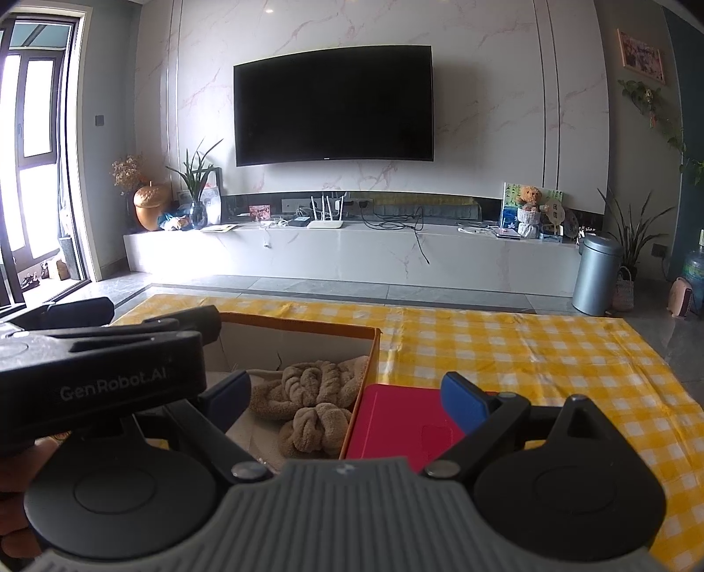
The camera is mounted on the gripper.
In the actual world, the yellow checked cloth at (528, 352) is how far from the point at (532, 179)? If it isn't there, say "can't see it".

1.58 metres.

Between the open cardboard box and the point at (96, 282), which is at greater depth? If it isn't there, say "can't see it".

The point at (96, 282).

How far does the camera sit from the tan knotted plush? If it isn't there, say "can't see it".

0.30 metres.

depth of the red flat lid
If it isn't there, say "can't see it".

0.22 metres.

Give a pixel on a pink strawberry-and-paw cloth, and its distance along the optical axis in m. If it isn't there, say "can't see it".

can't see it

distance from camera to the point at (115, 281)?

2.01 metres.

